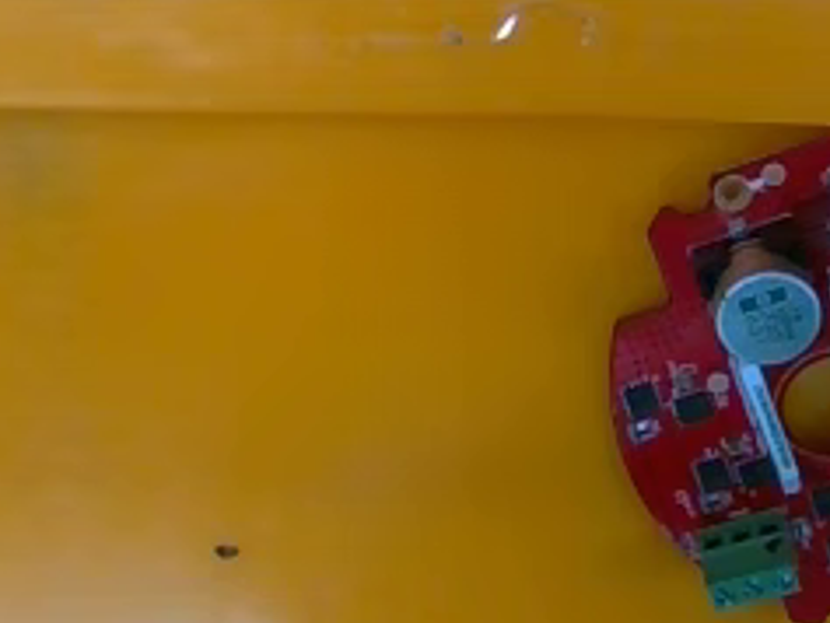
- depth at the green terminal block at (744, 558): 9 inches.
